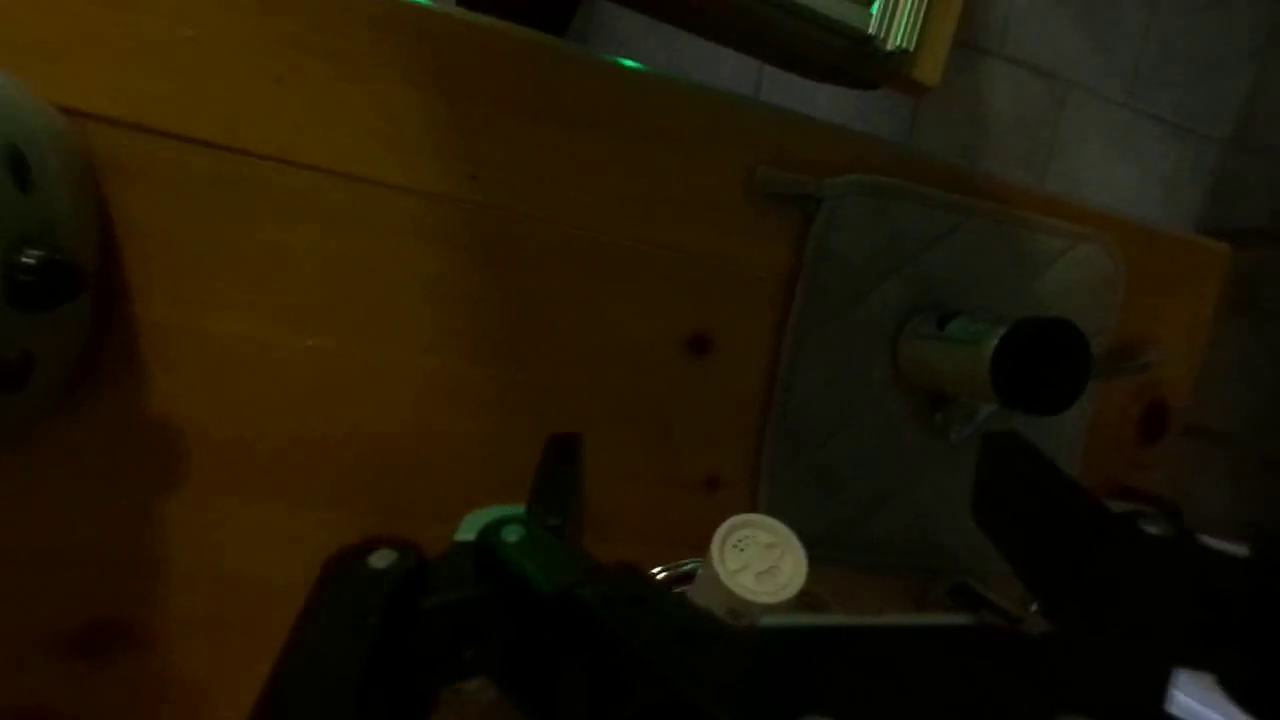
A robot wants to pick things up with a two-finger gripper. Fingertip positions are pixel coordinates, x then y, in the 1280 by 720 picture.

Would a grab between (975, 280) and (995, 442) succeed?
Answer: Yes

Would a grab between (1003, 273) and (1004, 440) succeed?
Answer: Yes

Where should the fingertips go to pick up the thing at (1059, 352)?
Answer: [[986, 426], [1020, 289]]

